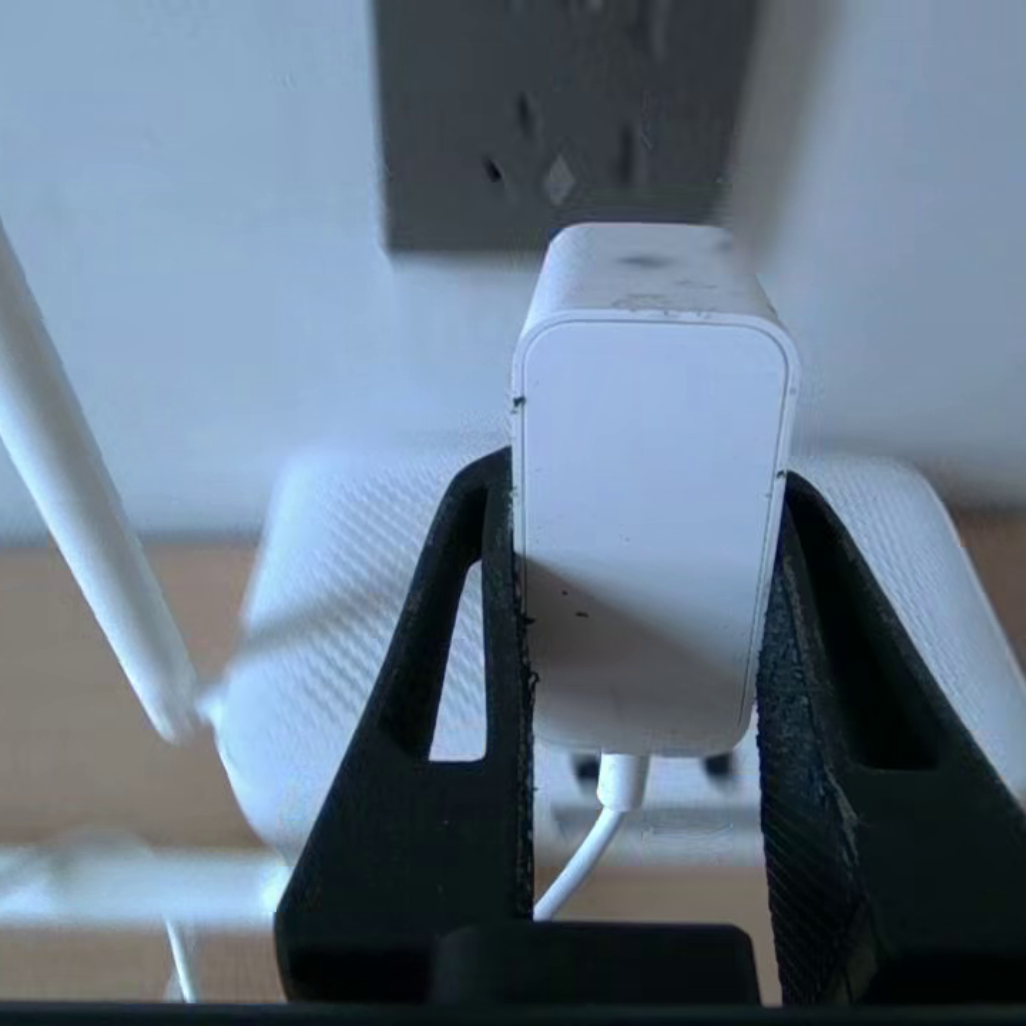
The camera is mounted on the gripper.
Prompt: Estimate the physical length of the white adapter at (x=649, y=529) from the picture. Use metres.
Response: 0.069

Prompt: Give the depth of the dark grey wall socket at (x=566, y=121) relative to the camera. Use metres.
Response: 0.218

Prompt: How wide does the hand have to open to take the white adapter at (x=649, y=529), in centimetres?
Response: 2.9

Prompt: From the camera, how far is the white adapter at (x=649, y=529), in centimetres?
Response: 10.4

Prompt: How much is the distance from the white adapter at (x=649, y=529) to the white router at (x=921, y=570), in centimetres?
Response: 19.8

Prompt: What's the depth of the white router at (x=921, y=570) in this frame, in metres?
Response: 0.275

